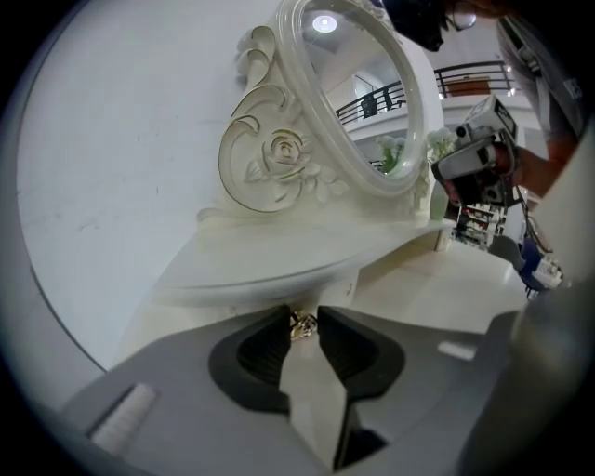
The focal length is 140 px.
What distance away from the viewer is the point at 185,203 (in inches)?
7.13

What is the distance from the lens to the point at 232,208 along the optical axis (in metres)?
0.221

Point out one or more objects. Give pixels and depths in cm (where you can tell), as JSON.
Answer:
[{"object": "carved rose", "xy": [284, 150], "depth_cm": 21.3}, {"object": "small golden knob", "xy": [303, 324]}, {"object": "oval mirror", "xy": [363, 101]}, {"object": "cream-white dressing table", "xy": [280, 251]}]

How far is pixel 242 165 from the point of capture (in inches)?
8.07

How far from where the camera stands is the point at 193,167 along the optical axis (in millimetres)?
171

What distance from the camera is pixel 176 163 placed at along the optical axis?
0.158m

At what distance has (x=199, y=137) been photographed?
0.159 meters

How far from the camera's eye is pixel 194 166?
0.171m
